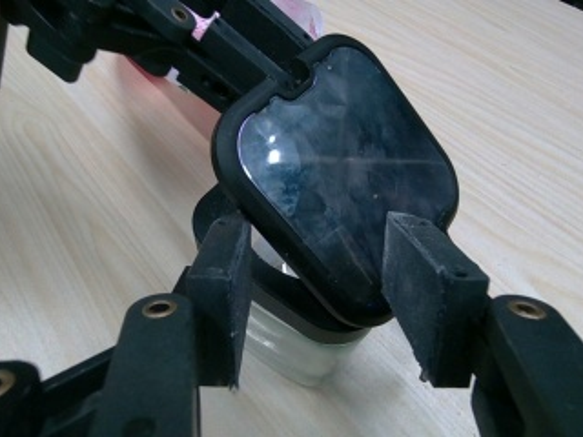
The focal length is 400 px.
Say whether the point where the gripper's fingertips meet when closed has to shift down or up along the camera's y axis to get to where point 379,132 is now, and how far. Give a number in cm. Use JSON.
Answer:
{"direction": "up", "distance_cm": 3.7}

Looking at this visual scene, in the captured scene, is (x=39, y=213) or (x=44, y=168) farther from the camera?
(x=44, y=168)

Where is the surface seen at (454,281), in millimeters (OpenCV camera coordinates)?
(29, 11, 71)

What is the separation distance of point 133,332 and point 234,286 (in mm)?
19

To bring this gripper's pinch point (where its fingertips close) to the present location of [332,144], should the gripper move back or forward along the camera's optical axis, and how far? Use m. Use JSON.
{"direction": "forward", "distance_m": 0.019}

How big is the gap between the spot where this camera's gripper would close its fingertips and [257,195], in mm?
22

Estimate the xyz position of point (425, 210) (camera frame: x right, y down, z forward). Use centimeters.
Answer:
(4.8, -0.3, 14.3)

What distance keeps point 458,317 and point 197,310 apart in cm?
4.8

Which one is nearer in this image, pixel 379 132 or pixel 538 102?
pixel 379 132

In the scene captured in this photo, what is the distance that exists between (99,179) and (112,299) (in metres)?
0.09

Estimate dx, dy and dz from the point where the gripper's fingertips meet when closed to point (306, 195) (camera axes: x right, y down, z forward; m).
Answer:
(-0.002, -0.014, 0.012)

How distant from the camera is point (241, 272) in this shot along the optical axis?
80mm

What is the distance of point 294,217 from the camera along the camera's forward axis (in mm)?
122

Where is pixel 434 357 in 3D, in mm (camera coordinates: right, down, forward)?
(27, 26, 75)

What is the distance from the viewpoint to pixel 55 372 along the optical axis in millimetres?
181

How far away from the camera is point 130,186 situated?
246 millimetres

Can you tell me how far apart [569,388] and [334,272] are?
0.252 ft

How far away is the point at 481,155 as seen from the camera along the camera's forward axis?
0.29 meters

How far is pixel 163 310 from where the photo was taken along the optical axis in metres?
0.07

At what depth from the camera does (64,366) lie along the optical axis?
0.600ft

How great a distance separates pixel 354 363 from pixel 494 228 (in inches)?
5.06

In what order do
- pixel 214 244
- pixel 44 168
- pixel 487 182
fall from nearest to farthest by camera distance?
pixel 214 244
pixel 44 168
pixel 487 182

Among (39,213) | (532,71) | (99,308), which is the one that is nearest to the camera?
(99,308)

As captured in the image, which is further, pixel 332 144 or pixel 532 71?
pixel 532 71

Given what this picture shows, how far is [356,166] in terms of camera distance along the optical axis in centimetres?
13.4

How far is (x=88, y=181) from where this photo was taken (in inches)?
9.67

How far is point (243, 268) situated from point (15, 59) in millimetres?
339
